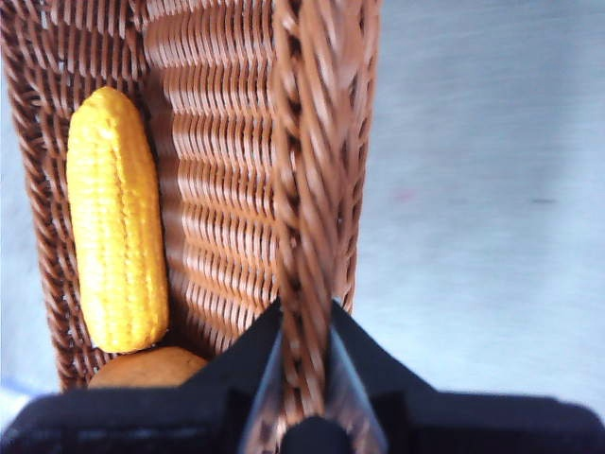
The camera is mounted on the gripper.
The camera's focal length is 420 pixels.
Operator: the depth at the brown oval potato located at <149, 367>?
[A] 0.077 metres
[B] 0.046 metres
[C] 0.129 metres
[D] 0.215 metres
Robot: [D] 0.215 metres
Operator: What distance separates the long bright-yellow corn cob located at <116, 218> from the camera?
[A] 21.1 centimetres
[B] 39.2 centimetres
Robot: [A] 21.1 centimetres
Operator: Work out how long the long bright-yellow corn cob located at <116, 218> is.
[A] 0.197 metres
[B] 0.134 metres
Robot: [B] 0.134 metres
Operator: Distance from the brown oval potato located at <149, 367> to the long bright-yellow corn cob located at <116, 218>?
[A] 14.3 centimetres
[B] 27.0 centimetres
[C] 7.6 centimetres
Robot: [C] 7.6 centimetres
